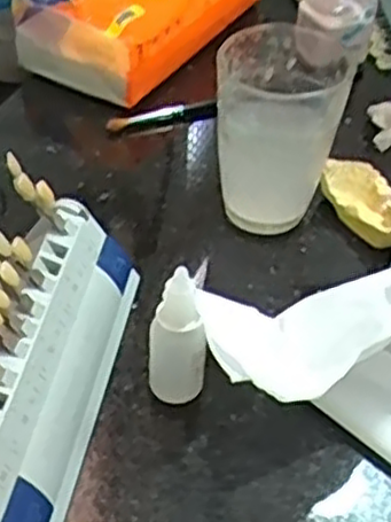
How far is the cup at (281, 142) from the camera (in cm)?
43.6
